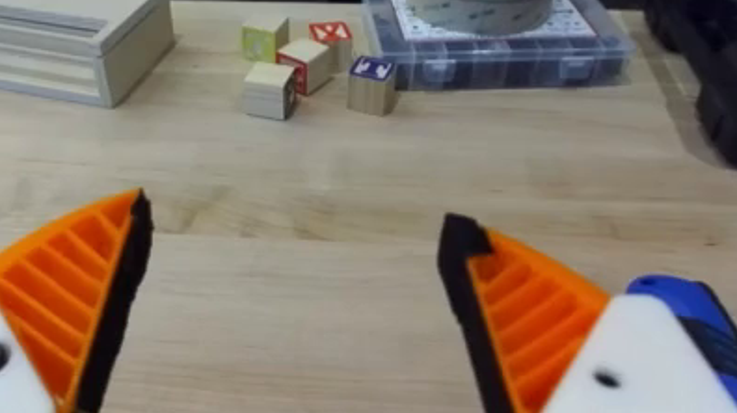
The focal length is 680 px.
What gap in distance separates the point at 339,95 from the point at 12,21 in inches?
10.25

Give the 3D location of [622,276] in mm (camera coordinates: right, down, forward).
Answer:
(140, 38, 401)

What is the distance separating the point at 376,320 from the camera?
14.26 inches

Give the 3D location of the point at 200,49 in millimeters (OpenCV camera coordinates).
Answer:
(-142, -133, 559)

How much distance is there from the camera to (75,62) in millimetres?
491

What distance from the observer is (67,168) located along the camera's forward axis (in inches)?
17.08

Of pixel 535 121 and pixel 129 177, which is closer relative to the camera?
pixel 129 177

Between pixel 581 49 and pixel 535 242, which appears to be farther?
pixel 581 49

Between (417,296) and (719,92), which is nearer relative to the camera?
(417,296)

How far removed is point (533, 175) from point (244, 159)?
0.190 m

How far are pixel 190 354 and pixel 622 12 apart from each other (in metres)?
0.513

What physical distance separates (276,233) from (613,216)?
20.5cm

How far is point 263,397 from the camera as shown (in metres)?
0.323

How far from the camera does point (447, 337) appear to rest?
0.358 meters

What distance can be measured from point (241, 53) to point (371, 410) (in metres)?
0.341

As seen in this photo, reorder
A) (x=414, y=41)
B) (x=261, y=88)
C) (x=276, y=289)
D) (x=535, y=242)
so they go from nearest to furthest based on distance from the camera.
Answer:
1. (x=276, y=289)
2. (x=535, y=242)
3. (x=261, y=88)
4. (x=414, y=41)

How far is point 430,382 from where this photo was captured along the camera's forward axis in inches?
13.28

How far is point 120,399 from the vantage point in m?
0.315

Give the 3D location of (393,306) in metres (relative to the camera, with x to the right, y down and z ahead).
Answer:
(0.013, 0.053, 0.371)

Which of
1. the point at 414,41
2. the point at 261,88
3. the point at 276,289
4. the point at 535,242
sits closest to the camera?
the point at 276,289

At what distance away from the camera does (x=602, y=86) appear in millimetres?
549

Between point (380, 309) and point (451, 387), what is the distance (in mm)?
55

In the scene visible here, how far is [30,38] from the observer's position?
1.611 ft
